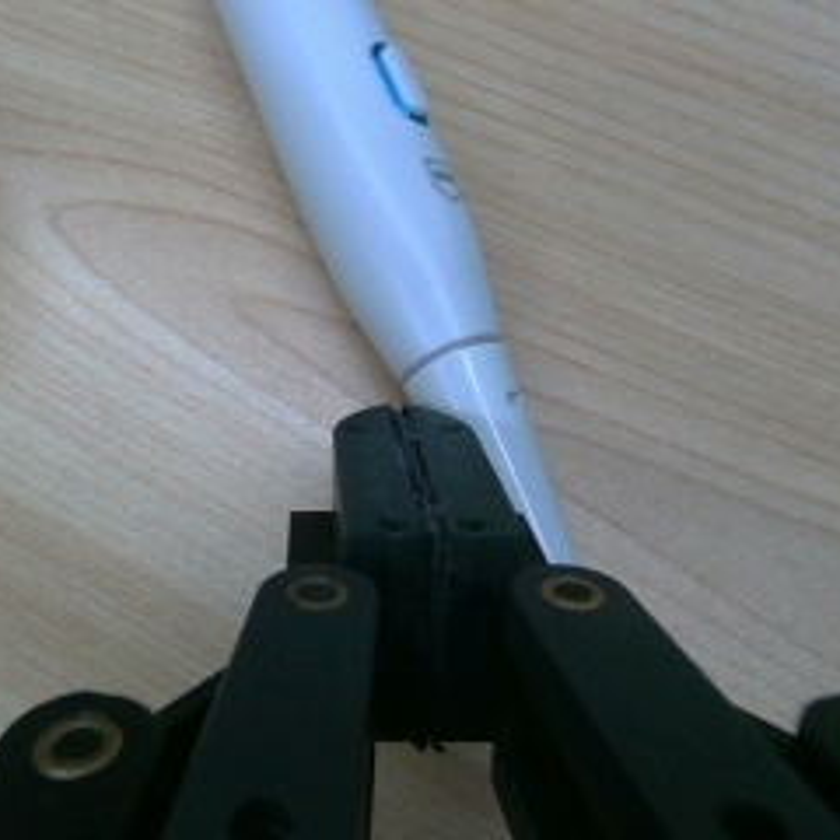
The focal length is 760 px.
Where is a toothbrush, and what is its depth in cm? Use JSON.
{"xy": [330, 75], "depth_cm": 10.1}
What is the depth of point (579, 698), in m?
0.057
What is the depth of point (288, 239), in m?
0.133
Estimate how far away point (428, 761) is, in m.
0.106
